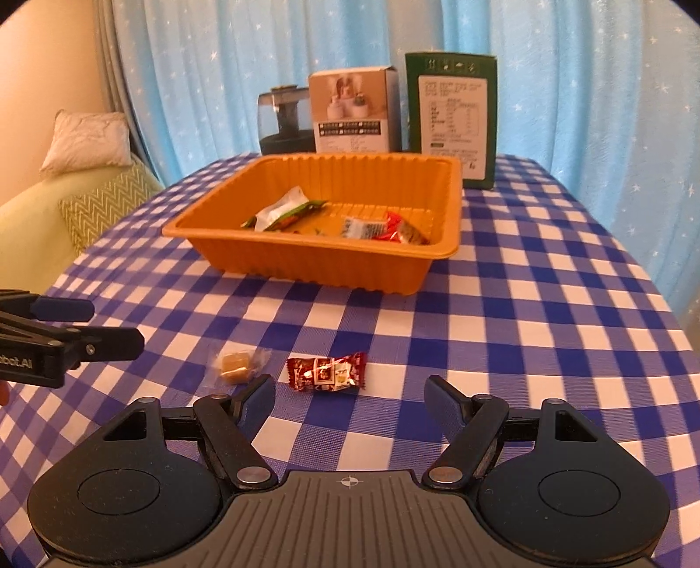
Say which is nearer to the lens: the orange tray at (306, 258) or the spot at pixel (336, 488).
The spot at pixel (336, 488)
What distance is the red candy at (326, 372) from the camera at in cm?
20.2 centimetres
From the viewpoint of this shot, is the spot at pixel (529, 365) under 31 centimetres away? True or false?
True
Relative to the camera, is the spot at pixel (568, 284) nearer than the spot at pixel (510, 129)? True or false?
True
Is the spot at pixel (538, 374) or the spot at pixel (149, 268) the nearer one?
The spot at pixel (538, 374)
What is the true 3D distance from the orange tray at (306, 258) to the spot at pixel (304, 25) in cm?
79.9 centimetres
